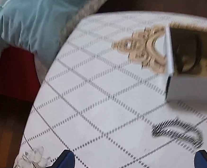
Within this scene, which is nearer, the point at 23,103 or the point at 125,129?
the point at 125,129

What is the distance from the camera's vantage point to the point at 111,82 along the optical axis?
27.2cm

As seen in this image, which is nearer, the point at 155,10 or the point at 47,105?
the point at 47,105

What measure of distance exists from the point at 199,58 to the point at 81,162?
274 millimetres

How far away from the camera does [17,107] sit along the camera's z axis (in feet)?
3.012

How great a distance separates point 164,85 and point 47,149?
9.42 inches

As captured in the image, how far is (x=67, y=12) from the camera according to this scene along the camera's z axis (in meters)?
0.412

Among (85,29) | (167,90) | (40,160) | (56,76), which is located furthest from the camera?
(85,29)

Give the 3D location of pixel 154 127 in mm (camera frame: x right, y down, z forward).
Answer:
(76, 65, 201)

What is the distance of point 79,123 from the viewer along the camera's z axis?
24.1 cm

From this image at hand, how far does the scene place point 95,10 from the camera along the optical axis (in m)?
0.591

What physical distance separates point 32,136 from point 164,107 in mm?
253

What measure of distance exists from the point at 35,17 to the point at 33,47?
0.268ft

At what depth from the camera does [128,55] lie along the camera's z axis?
30.5 centimetres

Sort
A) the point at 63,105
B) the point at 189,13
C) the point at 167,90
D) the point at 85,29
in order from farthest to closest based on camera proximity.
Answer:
1. the point at 189,13
2. the point at 85,29
3. the point at 63,105
4. the point at 167,90

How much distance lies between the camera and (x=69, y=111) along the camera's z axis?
0.260 m

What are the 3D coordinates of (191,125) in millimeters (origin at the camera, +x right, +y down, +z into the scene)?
(134, 61, 187)

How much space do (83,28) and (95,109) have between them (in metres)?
0.275

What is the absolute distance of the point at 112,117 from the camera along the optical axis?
0.230m

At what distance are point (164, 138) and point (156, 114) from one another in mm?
41

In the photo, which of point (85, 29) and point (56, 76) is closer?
point (56, 76)

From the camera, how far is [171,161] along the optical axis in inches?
6.54

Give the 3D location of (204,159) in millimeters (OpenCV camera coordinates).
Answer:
(68, 50, 72)
